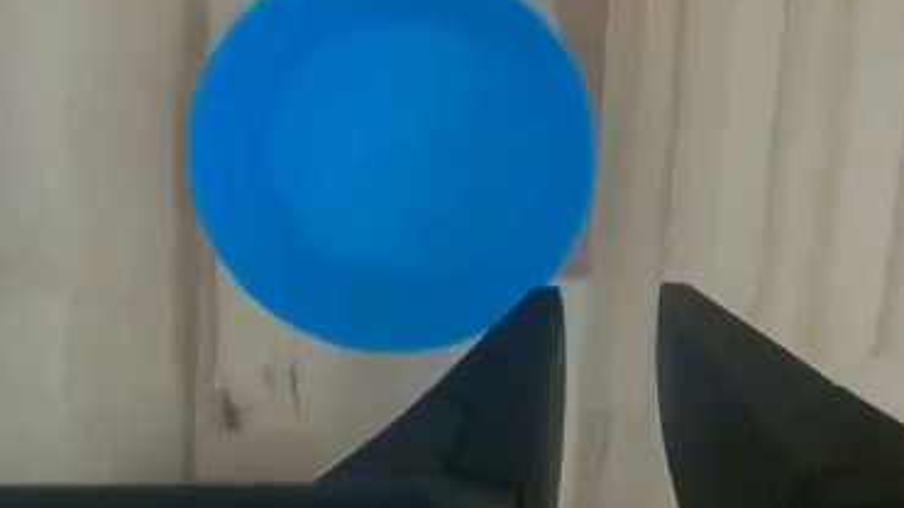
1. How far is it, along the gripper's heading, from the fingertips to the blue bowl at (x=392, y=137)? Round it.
around 17 centimeters
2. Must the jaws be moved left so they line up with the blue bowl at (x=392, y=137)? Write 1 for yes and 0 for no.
1
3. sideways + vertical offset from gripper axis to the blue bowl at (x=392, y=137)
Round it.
left by 6 centimeters, down by 3 centimeters
